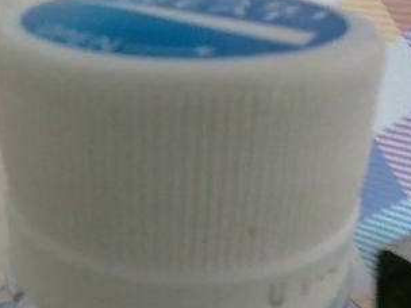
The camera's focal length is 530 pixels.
1. Estimate the camera's range to pixel 53,175. No need to be exact. Don't use digits.
Six centimetres
2. quick q: the white cap at 182,127 under 2.7 centimetres from the cam? Yes or no?
No
3. Which has the lower depth value, pixel 382,119 or pixel 215,262?
Pixel 215,262
4. For this image, determine the depth of pixel 165,279. No need to be exact. Don't use digits.
Six centimetres
5. What is the depth value of pixel 221,263? No need to be exact. Don't use digits.
Six centimetres
